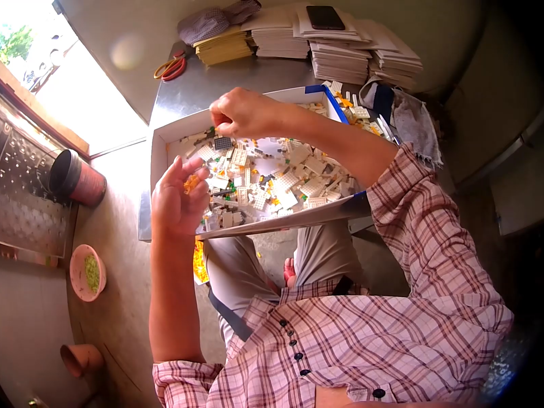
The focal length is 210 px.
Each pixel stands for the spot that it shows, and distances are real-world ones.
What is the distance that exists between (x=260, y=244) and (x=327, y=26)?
92.2 centimetres

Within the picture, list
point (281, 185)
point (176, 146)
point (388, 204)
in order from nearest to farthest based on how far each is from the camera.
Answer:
point (388, 204), point (281, 185), point (176, 146)

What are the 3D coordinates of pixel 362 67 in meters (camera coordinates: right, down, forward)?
(0.230, -0.322, 0.391)

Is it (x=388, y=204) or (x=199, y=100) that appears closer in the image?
(x=388, y=204)

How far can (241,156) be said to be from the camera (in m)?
0.365

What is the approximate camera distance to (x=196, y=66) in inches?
19.58

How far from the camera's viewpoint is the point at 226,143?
37.2 centimetres

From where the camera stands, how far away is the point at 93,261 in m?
0.950

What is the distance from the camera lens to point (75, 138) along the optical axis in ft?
3.978

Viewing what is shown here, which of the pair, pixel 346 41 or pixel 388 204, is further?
pixel 346 41

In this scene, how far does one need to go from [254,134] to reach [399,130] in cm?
34.9

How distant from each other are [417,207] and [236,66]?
546mm

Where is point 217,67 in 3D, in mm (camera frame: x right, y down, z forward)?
(-146, -385, 487)

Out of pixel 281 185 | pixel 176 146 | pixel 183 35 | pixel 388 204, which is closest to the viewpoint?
pixel 388 204

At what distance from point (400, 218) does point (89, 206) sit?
1.731 m

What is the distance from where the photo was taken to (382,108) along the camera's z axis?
0.402 meters

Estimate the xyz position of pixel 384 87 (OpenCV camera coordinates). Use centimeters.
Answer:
(28.0, -27.3, 39.5)

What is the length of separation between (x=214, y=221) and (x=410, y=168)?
31.5 centimetres

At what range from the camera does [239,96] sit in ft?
0.834

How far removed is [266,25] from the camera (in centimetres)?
39.8

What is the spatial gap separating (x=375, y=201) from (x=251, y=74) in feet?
1.433

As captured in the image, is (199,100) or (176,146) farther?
(199,100)

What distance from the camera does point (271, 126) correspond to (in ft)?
0.840
